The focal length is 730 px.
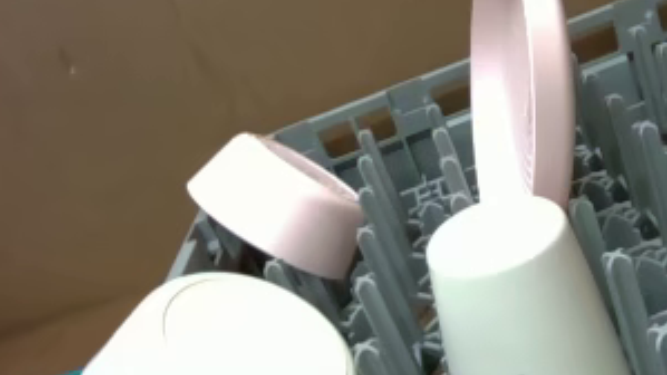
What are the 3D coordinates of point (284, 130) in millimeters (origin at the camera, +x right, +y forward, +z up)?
(-36, 593, 45)

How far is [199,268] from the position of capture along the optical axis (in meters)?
0.44

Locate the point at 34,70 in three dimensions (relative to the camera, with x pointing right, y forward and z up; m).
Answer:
(-0.234, 0.623, 0.093)

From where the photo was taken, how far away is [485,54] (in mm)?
455

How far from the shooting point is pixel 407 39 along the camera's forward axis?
1.905ft

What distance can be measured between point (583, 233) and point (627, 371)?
60 mm

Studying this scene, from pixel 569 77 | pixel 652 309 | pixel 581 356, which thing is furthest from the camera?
pixel 652 309

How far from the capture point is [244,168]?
451mm

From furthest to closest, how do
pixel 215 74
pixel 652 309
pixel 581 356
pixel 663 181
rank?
pixel 215 74, pixel 663 181, pixel 652 309, pixel 581 356

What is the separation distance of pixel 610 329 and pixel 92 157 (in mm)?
492

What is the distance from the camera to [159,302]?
31.6cm

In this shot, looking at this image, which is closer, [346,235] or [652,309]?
[652,309]

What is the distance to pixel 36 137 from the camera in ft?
2.13

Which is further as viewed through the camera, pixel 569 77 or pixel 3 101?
pixel 3 101

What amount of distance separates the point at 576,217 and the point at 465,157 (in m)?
0.28

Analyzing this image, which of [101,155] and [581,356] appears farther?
[101,155]

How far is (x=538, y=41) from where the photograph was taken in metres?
0.30

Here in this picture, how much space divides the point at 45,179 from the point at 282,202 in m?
0.31

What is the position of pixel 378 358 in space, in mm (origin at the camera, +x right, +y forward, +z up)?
(18, 287, -68)

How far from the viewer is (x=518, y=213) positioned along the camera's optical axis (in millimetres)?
286

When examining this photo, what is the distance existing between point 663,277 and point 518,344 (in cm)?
13.6

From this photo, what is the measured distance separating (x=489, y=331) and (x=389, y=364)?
0.05 metres

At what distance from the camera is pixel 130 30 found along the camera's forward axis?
0.60m
